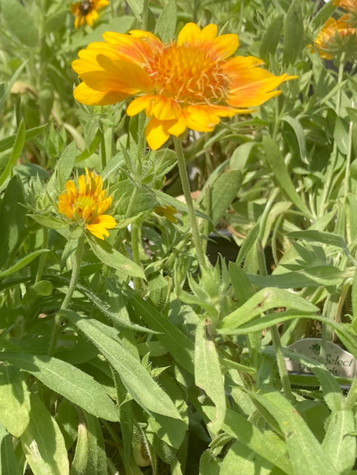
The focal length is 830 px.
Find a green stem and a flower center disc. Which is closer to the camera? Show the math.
Green stem: at (336, 145), depth ≈ 45.4 cm
Flower center disc: at (188, 75), depth ≈ 27.7 cm
Compare the depths: 27.7 < 45.4
Closer to the camera: flower center disc
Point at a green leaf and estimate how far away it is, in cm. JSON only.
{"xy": [128, 369], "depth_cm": 28.0}
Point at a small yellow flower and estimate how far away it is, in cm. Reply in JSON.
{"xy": [174, 78], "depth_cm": 27.3}
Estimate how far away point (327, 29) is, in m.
0.462
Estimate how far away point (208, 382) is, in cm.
25.6
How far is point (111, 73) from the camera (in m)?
0.260
